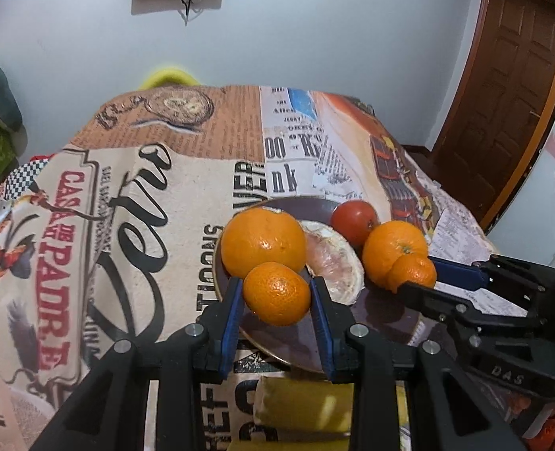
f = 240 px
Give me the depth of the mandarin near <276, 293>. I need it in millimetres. Approx. 101 mm.
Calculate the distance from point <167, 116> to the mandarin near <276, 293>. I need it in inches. Approx. 14.1 in.
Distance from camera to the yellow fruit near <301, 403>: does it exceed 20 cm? No.
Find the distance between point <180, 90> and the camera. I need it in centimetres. Approx. 41.4 cm.
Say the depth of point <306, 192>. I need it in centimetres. Approx. 30.3 cm.
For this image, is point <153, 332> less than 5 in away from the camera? No.
